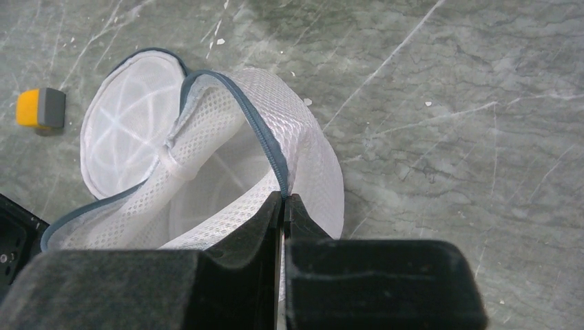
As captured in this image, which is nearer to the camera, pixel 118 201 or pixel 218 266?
pixel 218 266

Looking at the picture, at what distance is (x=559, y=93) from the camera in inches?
8.16

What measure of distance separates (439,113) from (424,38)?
0.205 ft

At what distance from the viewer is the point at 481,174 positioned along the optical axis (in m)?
0.217

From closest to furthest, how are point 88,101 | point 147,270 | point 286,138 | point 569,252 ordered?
point 147,270 < point 286,138 < point 569,252 < point 88,101

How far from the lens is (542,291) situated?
0.659 ft

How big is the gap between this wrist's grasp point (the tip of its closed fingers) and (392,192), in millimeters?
117

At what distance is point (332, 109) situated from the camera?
25.4 centimetres

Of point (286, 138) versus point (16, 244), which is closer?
point (286, 138)

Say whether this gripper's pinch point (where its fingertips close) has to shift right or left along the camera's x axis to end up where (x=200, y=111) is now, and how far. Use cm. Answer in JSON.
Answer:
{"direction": "left", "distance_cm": 6.1}

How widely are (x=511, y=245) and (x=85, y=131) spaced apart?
1.272ft

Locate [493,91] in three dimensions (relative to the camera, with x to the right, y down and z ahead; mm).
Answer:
(145, -53, 220)

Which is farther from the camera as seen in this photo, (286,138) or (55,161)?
(55,161)

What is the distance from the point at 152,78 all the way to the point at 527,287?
34.7 cm

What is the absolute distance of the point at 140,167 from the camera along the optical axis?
0.878 ft

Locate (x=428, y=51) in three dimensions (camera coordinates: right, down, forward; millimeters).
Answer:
(104, -89, 235)

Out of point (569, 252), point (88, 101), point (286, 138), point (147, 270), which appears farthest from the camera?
point (88, 101)

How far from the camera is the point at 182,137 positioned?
0.672 feet

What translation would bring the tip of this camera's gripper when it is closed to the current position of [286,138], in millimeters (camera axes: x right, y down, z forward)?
(0, -32, 9)

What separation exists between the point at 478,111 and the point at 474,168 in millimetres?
43

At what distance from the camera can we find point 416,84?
9.28 inches

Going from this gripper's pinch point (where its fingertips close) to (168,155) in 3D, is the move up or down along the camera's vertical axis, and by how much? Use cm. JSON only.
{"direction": "up", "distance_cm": 2.5}

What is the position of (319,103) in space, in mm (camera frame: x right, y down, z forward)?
(19, -52, 258)

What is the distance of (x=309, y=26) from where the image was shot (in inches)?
10.49

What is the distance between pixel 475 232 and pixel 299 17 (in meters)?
0.229

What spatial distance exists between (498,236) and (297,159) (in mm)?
161

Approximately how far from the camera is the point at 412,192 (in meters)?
0.230
